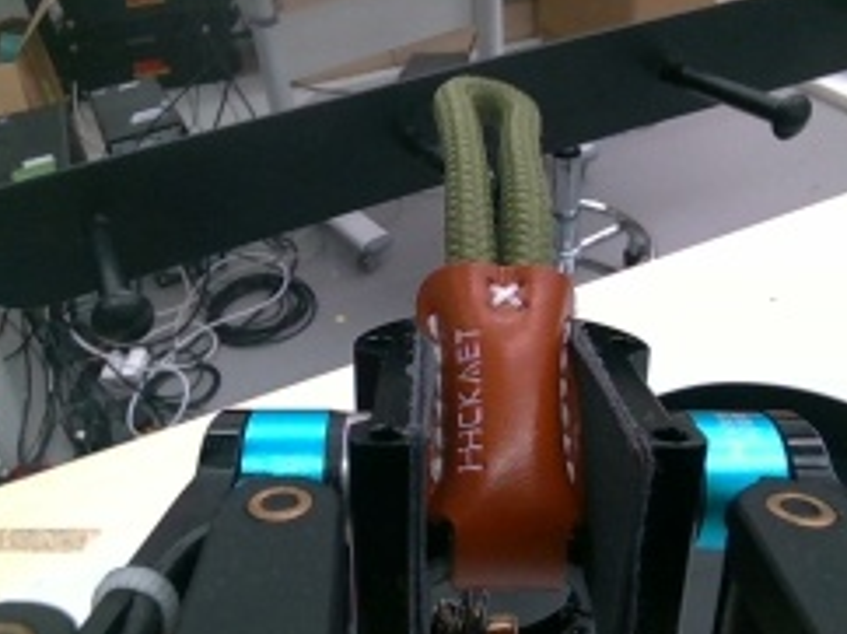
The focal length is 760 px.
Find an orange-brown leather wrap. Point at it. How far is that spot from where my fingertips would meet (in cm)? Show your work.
Where the fingertips would meet: pixel (489, 392), depth ≈ 11.2 cm
Orange-brown leather wrap: pixel (495, 309), depth ≈ 10.1 cm
Ahead = object depth - fingertip depth = 10.1 - 11.2 = -1.1 cm
Right of the fingertips ≈ 0.0 cm
Down from the fingertips ≈ -1.2 cm
Total distance = √(ahead² + right² + down²) = √((-1.1)² + 0.0² + (-1.2)²) = 1.6 cm
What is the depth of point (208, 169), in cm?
14.8
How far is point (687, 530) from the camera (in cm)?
7.5
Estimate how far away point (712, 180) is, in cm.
186.4
